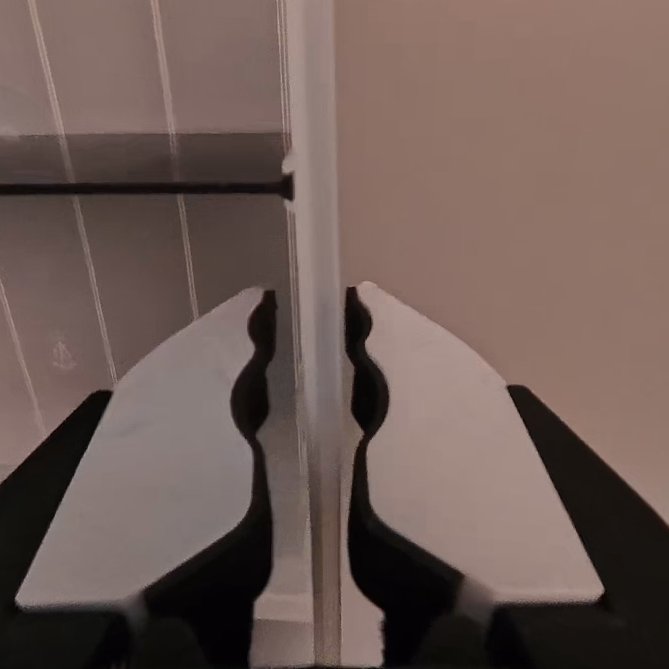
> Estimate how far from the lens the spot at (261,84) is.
157 millimeters
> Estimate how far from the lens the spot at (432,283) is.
181 millimeters
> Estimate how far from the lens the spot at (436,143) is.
162 millimeters
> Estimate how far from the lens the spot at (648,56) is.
149 millimeters
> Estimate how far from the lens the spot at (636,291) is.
178 millimeters
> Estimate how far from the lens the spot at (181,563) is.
67 millimeters
